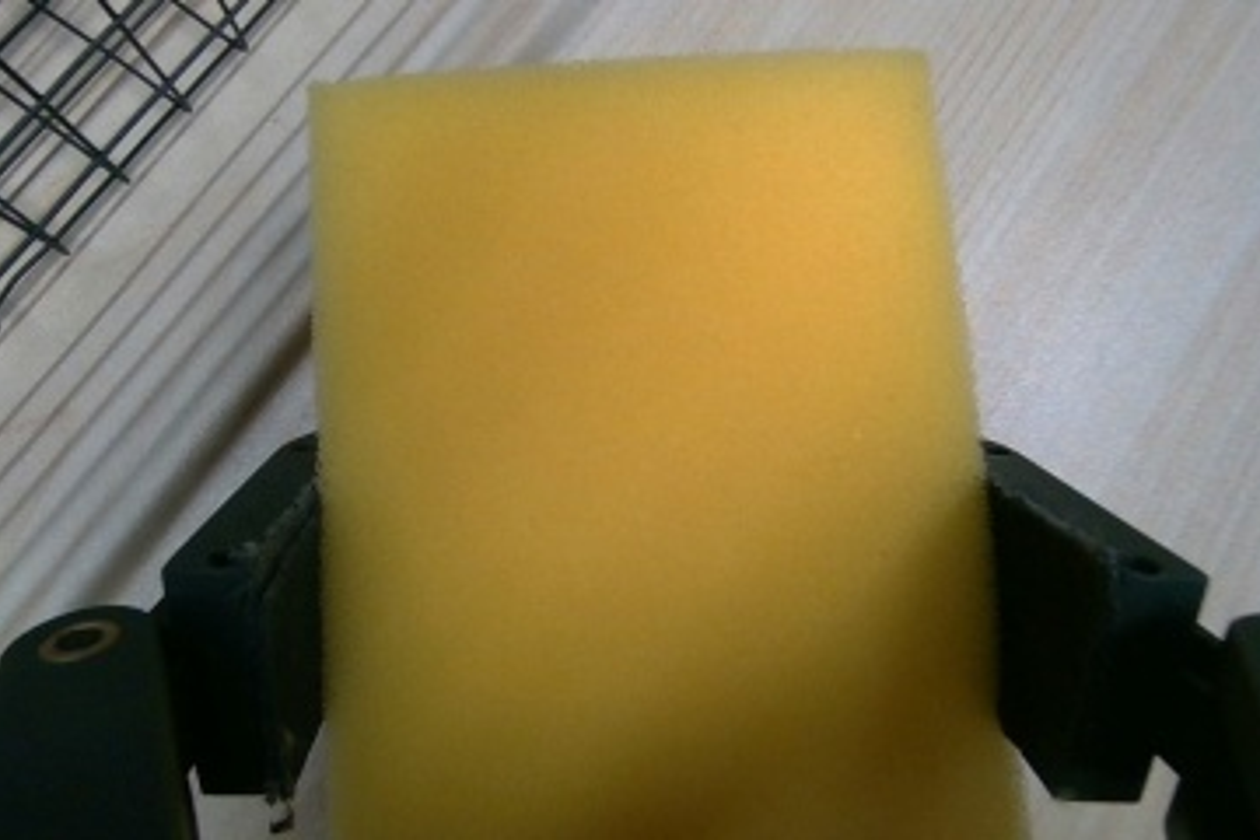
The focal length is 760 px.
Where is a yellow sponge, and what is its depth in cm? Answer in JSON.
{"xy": [635, 435], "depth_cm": 7.6}
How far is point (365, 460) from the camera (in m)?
0.077
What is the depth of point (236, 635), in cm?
6.5
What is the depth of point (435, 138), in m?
0.079
